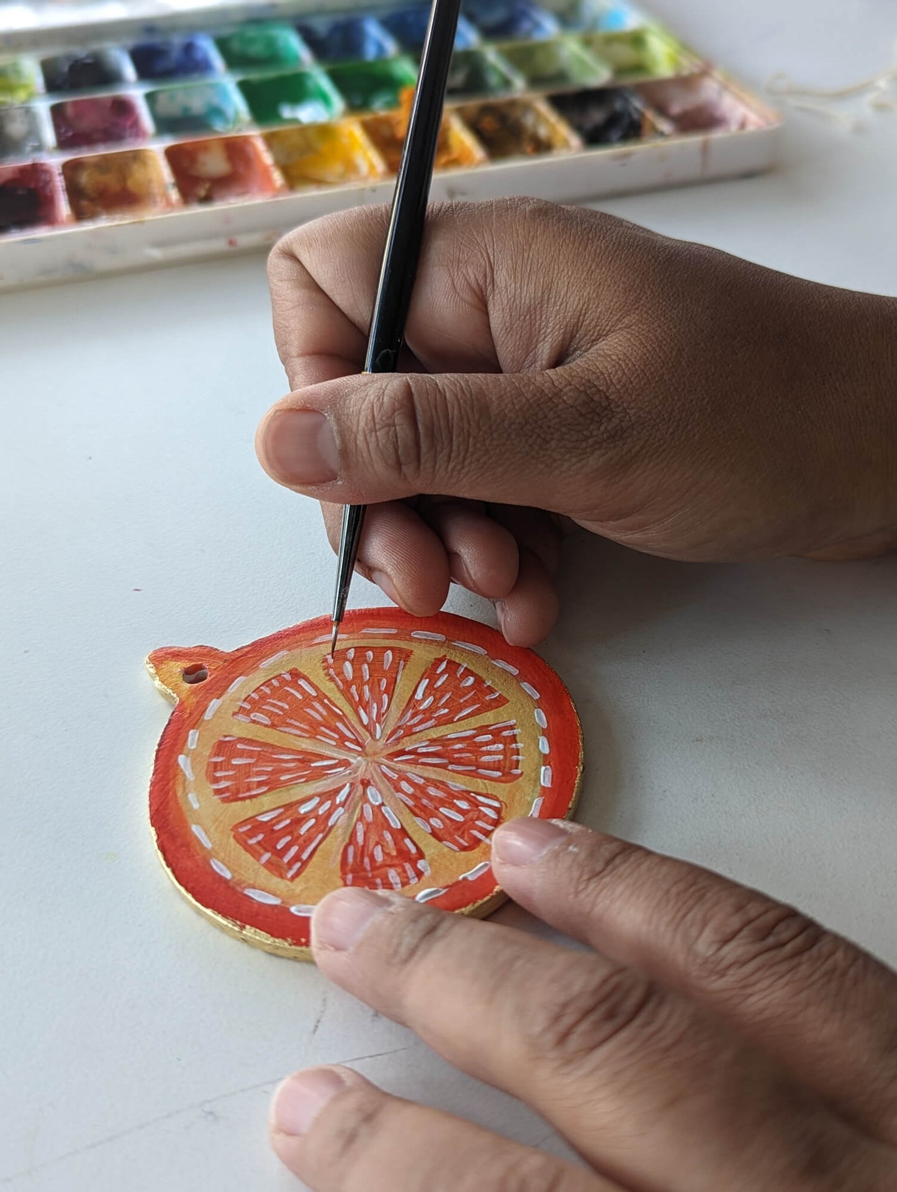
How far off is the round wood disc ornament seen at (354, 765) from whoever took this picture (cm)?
28.0 cm
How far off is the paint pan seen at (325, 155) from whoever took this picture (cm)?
43.6 cm
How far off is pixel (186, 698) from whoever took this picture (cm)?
29.2 cm
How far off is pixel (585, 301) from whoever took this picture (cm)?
30.2 cm
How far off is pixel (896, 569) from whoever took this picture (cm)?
32.2 cm
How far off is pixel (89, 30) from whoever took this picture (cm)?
47.6 cm
